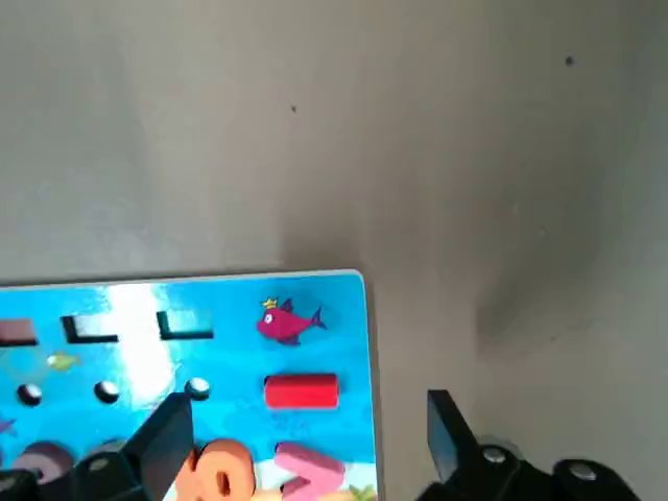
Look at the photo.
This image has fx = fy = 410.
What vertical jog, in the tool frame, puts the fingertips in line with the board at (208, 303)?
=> Up 2.9 cm
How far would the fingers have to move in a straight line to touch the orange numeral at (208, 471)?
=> 8.3 cm
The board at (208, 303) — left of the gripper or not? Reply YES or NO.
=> YES
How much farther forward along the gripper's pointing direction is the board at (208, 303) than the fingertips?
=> 2.7 cm
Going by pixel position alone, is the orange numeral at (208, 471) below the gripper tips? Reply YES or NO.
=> YES
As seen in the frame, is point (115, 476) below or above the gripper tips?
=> Below
